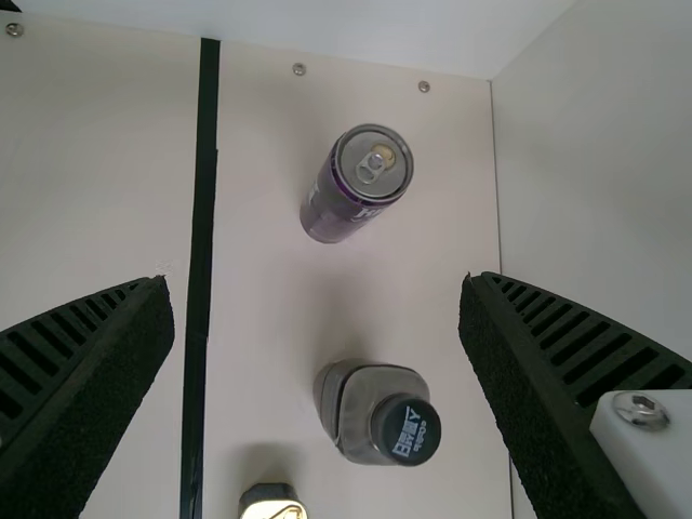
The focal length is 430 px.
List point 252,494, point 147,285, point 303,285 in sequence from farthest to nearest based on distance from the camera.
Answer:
point 303,285 > point 252,494 > point 147,285

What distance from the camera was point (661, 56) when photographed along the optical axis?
29.5 centimetres

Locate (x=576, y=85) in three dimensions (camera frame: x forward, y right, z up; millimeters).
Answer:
(369, 202, 152)

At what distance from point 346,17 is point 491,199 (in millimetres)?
240

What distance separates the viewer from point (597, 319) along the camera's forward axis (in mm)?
84

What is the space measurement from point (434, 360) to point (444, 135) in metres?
0.244

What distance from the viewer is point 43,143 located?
370mm

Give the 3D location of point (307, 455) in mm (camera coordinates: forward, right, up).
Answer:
(388, -36, -181)

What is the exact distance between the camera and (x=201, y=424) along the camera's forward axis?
14.57 inches

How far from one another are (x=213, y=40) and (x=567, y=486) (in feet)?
1.535

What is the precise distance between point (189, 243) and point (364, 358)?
0.647 feet

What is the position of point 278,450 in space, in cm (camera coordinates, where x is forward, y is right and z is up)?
(38.3, -6.2, -17.3)

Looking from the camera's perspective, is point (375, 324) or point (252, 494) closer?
point (252, 494)

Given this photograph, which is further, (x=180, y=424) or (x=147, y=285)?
(x=180, y=424)

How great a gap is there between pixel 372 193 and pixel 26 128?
0.319 meters

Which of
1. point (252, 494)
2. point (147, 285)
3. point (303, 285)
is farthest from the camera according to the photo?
point (303, 285)

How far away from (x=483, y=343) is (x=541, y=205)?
0.355 meters

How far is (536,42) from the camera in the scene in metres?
0.418

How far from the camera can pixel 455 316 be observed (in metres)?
0.443

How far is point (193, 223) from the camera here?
391 millimetres

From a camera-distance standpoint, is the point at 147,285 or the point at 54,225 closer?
the point at 147,285

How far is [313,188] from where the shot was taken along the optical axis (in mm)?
340

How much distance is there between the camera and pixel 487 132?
48.4 centimetres
